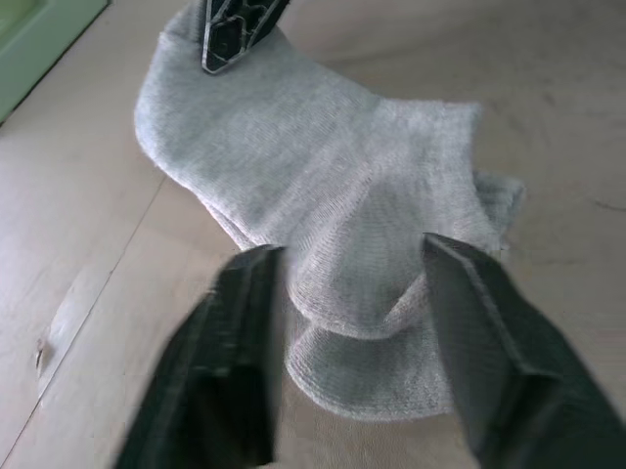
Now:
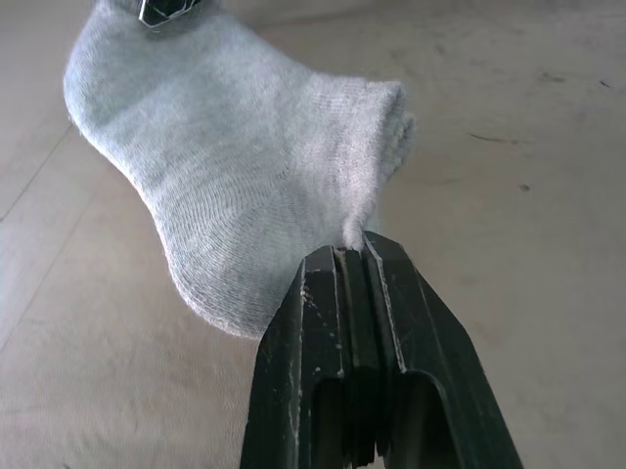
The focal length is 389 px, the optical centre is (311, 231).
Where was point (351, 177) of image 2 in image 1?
moved
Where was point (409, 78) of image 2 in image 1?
[513, 131]
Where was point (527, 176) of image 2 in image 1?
out of view
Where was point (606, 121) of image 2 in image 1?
out of view
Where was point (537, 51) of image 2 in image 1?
out of view
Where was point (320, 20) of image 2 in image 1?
[408, 61]
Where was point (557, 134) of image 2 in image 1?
out of view
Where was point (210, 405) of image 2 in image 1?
out of view
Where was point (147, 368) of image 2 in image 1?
hidden
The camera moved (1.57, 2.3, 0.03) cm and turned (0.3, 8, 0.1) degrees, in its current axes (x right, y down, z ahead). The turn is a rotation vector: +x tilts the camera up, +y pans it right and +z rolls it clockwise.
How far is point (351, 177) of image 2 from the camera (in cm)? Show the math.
In image 1: it moved, so can't triangulate
Estimated depth ≈ 11.1 cm
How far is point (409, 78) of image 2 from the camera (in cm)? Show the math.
In image 1: (513, 131)
Lens distortion: small
Corrected for the turn = (513, 131) rotated by (-0.3, -8, -0.1) degrees = (448, 139)
Shift in y = 139 − 78 = 61 px
Pixels from centre = 139 − 231 = -92 px
Depth = (focal length × move down − pixels from centre × move ahead) / shift = (389 × 2.3 − (-92) × 0.03) / 61 = (894.7 − (-2.76)) / 61 = 897.46 / 61 = 14.7 cm
